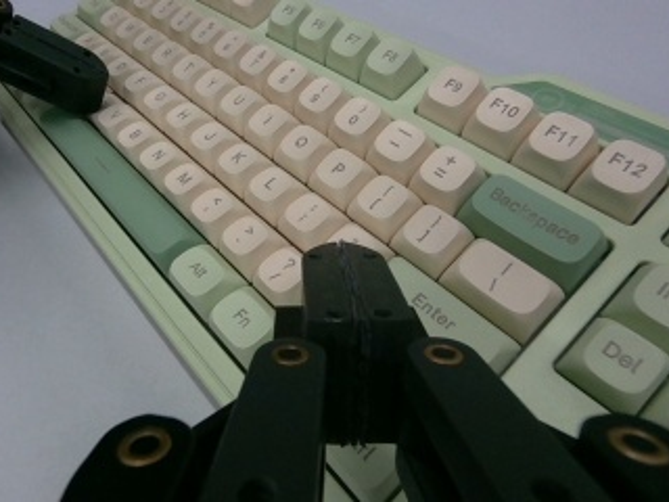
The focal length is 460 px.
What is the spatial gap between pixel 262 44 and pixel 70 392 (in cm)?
15.5

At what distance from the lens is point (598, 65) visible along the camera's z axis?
20.2cm

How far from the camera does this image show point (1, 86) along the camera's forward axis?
8.90 inches

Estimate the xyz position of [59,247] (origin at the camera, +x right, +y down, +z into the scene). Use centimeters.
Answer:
(-12.2, -0.1, 19.2)

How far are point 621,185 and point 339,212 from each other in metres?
0.08

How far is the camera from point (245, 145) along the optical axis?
0.17 m

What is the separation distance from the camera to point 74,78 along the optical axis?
175mm

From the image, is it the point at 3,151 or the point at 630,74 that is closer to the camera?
the point at 630,74

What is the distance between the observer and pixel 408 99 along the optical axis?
0.17 metres

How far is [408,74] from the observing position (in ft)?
0.55

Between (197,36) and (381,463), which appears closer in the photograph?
(381,463)

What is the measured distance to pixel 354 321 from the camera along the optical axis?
7.3cm

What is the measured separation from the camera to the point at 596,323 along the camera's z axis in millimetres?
116

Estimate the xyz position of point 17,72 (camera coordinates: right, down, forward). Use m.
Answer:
(-0.126, -0.071, 0.170)

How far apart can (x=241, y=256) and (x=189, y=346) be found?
0.03 m

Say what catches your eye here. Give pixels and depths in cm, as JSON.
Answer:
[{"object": "Enter key", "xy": [440, 308], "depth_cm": 12.3}]

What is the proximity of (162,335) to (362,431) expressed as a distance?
0.11 metres

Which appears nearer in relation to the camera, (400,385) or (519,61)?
(400,385)
